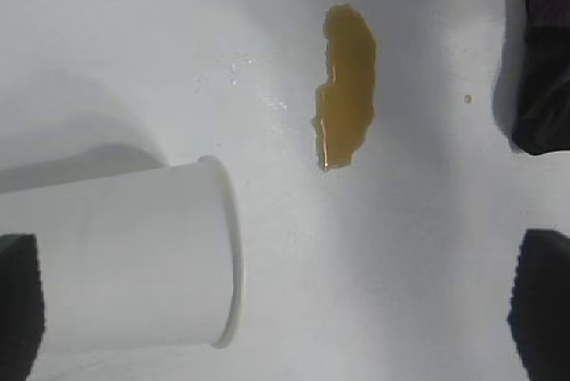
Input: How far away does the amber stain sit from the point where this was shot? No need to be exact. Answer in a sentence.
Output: Measured from the camera, the amber stain is 31 cm away.
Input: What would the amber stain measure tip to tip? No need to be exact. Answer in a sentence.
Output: The longest side of the amber stain is approximately 7 cm.
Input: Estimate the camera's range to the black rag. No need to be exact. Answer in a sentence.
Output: The estimated depth of the black rag from the camera is 34 cm.
